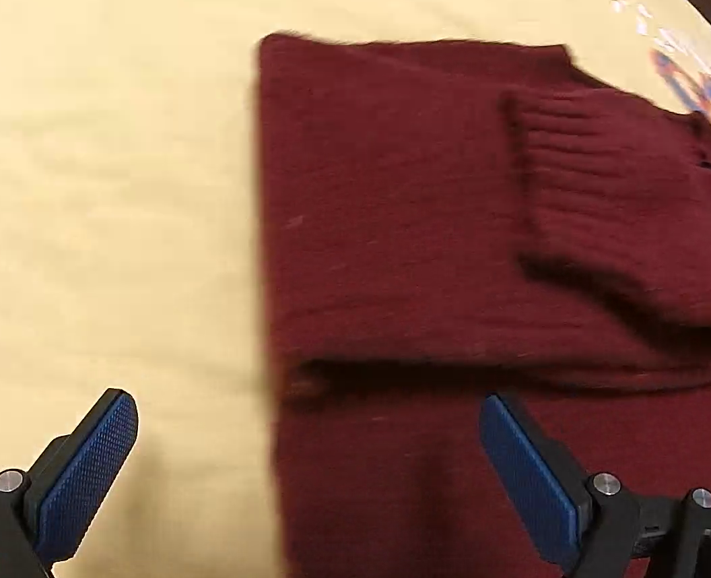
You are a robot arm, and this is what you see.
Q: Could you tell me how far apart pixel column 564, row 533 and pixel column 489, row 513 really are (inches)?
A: around 3.1 inches
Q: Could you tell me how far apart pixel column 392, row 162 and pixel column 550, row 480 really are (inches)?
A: around 5.5 inches
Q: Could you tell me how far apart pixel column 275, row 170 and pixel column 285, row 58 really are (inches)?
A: around 2.7 inches
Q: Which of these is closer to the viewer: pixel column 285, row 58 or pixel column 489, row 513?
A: pixel column 489, row 513
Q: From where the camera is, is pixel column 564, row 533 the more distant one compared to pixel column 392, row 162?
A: nope
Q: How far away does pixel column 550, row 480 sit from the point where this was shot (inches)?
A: around 2.9 inches
